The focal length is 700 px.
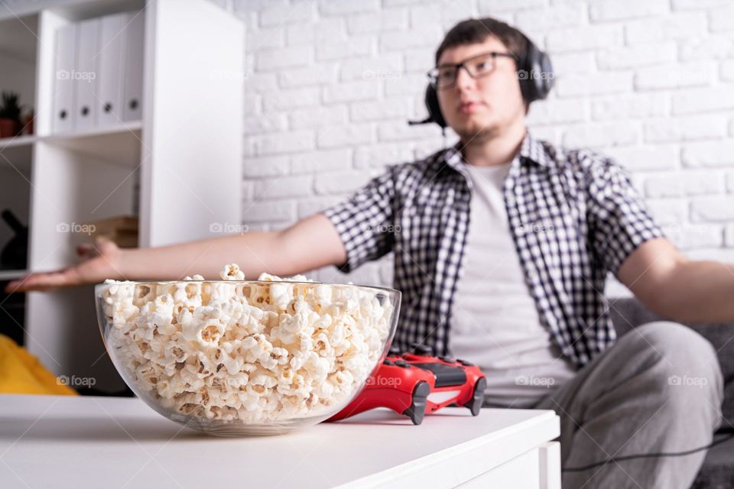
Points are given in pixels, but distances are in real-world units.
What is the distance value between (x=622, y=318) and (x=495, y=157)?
1.68ft

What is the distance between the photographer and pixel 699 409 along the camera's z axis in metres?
1.05

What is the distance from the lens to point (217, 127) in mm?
2301

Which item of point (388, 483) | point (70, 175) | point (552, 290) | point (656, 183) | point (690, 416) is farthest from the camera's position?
point (70, 175)

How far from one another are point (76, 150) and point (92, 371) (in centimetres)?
74

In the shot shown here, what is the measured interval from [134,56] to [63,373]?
1024 mm

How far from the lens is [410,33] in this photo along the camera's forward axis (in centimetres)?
223

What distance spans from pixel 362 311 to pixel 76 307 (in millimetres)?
2007

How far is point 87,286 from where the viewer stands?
231cm

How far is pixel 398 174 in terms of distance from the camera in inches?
69.4

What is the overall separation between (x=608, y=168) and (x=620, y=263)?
0.81 ft

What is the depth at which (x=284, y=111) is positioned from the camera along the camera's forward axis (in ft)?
7.82

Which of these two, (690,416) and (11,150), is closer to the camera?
(690,416)

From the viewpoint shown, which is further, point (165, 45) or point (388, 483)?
point (165, 45)

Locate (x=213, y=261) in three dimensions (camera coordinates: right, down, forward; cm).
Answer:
(-34, 4, 153)

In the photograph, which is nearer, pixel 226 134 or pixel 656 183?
pixel 656 183

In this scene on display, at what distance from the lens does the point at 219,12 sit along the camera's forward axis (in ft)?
7.61

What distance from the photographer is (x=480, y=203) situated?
164cm

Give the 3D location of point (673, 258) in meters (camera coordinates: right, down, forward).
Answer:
(0.62, 0.03, 1.40)

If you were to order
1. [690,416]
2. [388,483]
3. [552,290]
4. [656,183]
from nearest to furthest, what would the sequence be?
[388,483]
[690,416]
[552,290]
[656,183]

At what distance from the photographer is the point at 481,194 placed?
1.65 m

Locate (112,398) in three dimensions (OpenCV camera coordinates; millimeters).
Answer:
(-311, 188, 850)

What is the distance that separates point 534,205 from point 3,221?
1.96 meters
